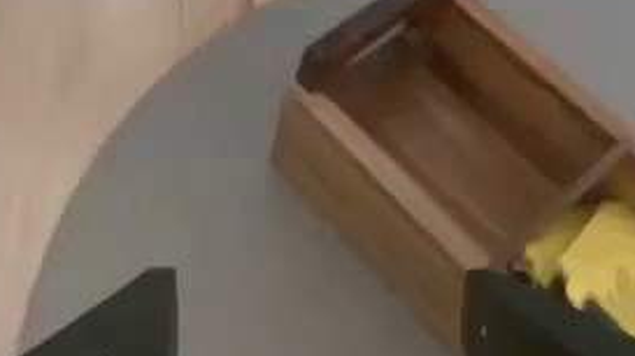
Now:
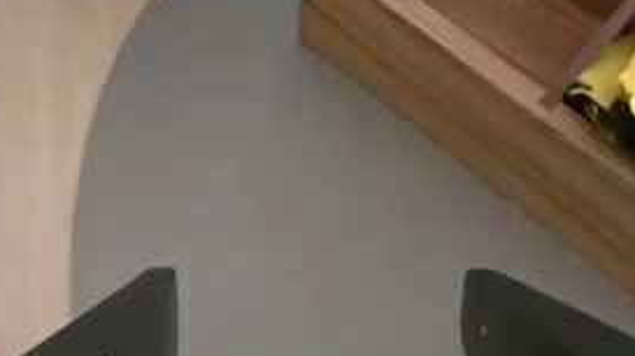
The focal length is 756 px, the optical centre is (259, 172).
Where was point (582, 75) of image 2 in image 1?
[527, 248]
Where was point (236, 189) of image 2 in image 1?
[188, 305]
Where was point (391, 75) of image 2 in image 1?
[352, 216]
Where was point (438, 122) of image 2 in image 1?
[392, 267]
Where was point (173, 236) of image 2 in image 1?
hidden
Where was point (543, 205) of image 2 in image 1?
out of view
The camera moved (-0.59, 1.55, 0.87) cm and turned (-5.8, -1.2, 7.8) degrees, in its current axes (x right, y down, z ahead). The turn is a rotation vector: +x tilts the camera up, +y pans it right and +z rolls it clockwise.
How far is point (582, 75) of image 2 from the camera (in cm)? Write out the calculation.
Match in image 1: (527, 248)
Lens distortion: small
Corrected for the turn = (527, 248) rotated by (5.8, 1.2, -7.8) degrees = (547, 133)
Shift in y = 133 - 75 = 58 px
Pixels from centre = 133 - 172 = -39 px
Depth = (focal length * move down - pixels from centre * move ahead) / shift = (756 * 1.55 - (-39) * 0.87) / 58 = (1171.8 - (-33.93)) / 58 = 1205.73 / 58 = 20.8 cm
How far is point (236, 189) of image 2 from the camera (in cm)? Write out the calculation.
Match in image 1: (188, 305)
Lens distortion: small
Corrected for the turn = (188, 305) rotated by (5.8, 1.2, -7.8) degrees = (218, 234)
Shift in y = 234 - 189 = 45 px
Pixels from centre = 234 - 172 = 62 px
Depth = (focal length * move down - pixels from centre * move ahead) / shift = (756 * 1.55 - 62 * 0.87) / 45 = (1171.8 - 53.94) / 45 = 1117.86 / 45 = 24.8 cm
